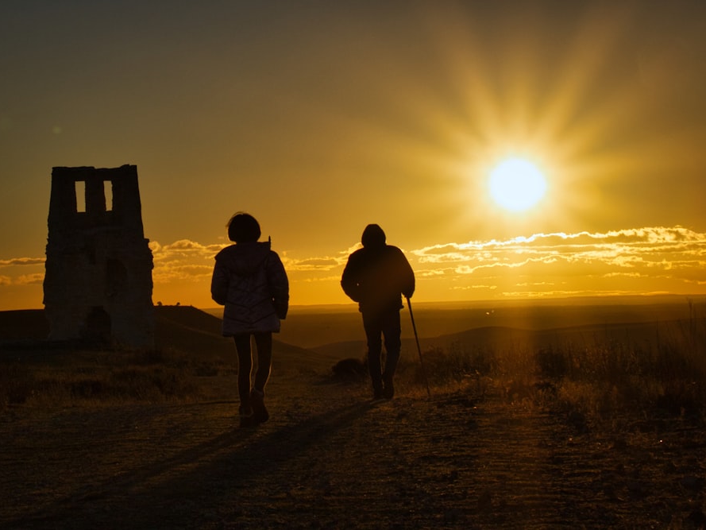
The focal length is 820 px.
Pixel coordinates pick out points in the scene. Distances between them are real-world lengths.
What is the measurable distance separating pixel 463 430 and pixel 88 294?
1136 inches

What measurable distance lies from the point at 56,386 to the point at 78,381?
4.76 feet

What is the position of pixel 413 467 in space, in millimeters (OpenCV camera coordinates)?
(462, 1551, 6316)

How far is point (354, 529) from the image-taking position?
4.78 m

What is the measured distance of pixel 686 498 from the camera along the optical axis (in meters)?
5.15

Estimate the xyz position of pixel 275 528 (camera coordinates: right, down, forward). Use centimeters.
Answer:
(-45, 153, 480)

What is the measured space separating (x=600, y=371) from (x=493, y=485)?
5.96 m

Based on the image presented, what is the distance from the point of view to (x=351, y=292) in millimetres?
11298

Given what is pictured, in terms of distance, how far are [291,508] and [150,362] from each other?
21.1 m

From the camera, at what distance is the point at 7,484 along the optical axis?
6179 mm

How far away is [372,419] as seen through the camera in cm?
889

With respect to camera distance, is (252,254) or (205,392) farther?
(205,392)

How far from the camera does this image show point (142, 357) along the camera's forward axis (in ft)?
85.2

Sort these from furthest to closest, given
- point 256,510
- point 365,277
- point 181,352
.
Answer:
1. point 181,352
2. point 365,277
3. point 256,510

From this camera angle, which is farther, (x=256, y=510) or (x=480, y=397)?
(x=480, y=397)

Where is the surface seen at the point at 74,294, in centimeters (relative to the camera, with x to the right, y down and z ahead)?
(-1153, 122, 3394)

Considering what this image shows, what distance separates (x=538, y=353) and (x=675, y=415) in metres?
6.11

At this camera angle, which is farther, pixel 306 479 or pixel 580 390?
pixel 580 390

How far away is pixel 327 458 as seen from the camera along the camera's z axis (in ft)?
22.2

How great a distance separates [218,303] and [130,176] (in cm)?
2669

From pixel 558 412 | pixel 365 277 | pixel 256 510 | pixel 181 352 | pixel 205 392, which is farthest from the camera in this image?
pixel 181 352

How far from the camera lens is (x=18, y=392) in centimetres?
1251

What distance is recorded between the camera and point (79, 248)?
110 ft
